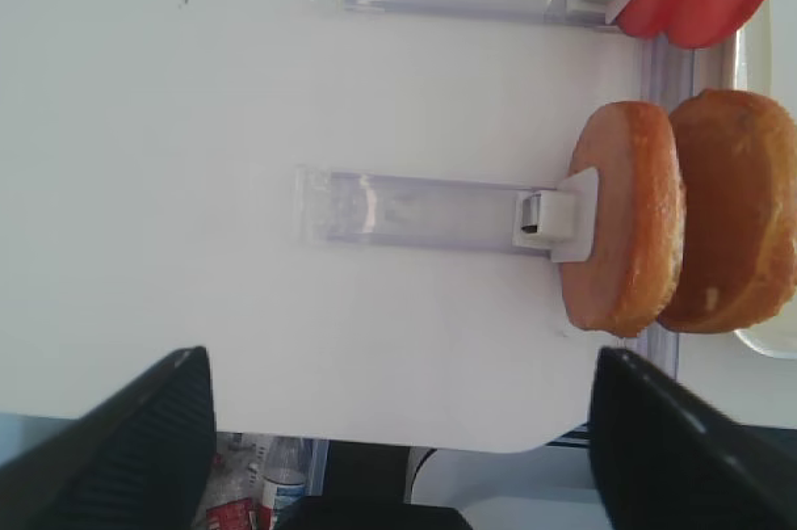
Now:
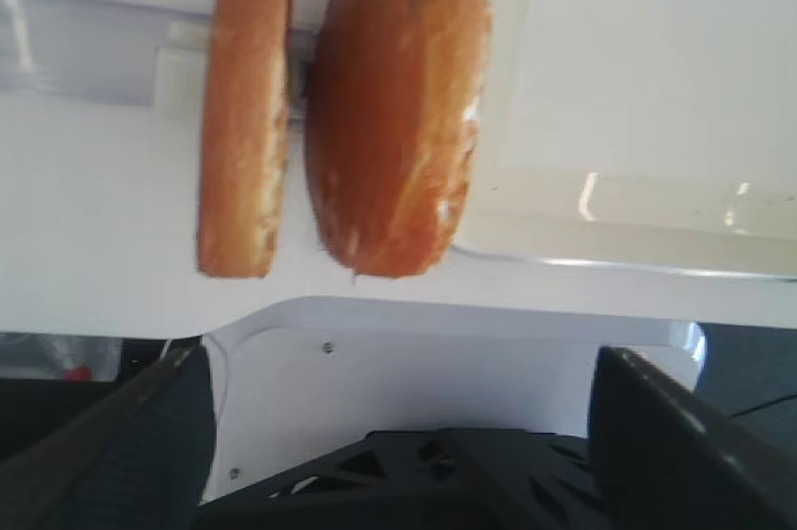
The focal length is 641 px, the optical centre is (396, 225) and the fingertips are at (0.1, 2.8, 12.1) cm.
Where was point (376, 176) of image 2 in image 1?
[730, 237]
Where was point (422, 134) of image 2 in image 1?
[775, 191]
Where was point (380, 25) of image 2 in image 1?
[707, 149]
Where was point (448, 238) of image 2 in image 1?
out of view
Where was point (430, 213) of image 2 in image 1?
[787, 248]
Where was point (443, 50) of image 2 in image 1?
[776, 141]
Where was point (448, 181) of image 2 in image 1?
out of view
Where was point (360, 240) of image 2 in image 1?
[719, 293]
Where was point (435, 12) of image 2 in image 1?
[764, 122]
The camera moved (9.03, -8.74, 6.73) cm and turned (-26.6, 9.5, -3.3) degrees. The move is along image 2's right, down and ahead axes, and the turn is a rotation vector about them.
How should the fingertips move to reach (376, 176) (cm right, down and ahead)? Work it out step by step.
Match in image 1: (730, 237)
Lens distortion: small
Corrected for the turn = (730, 237) rotated by (26.6, -9.5, 3.3) degrees = (635, -53)
Shift in x = 635 - 376 = 259 px
Pixels from centre = 635 - 396 = 239 px
Depth = (focal length * move right - pixels from centre * move ahead) / shift = (641 * 9.03 - 239 * 6.73) / 259 = (5788.23 - 1608.47) / 259 = 4179.76 / 259 = 16.1 cm
Right of the camera = (x - centre x) * depth / focal length = (376 - 396) * 16.1 / 641 = -0.5 cm
Down from the camera = (y - centre y) * depth / focal length = (176 - 225) * 16.1 / 641 = -1.2 cm
From the fingertips = (right, down, depth) - fingertips = (-0.5, -1.2, 16.1) - (0.1, 2.8, 12.1) = (-0.6, -4.0, 4.0) cm
Would closing now pinch that exact spot? no
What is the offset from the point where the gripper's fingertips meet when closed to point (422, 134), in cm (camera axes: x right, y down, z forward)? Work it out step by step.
Match in image 1: (775, 191)
Lens distortion: small
Corrected for the turn = (775, 191) rotated by (26.6, -9.5, 3.3) degrees = (691, -100)
Shift in x = 691 - 422 = 269 px
Pixels from centre = 691 - 396 = 295 px
Depth = (focal length * move right - pixels from centre * move ahead) / shift = (641 * 9.03 - 295 * 6.73) / 269 = (5788.23 - 1985.35) / 269 = 3802.88 / 269 = 14.1 cm
Right of the camera = (x - centre x) * depth / focal length = (422 - 396) * 14.1 / 641 = 0.6 cm
Down from the camera = (y - centre y) * depth / focal length = (134 - 225) * 14.1 / 641 = -2.0 cm
From the fingertips = (right, down, depth) - fingertips = (0.6, -2.0, 14.1) - (0.1, 2.8, 12.1) = (0.5, -4.8, 2.0) cm
Would closing now pinch that exact spot? no
